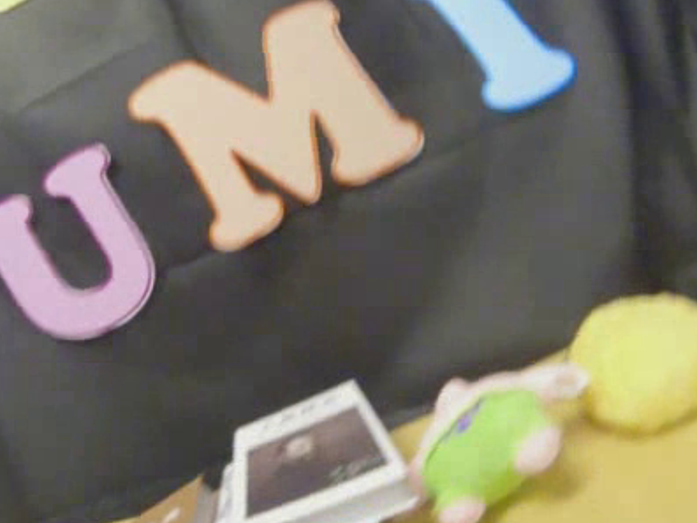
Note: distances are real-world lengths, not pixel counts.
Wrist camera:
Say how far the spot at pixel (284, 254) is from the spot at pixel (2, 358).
Somewhere around 54.6 cm.

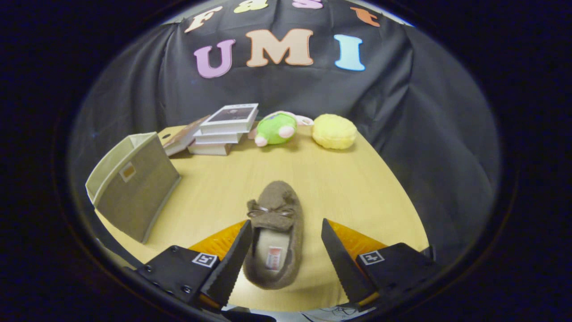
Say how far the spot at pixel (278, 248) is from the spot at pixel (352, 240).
Somewhere around 14.0 cm.

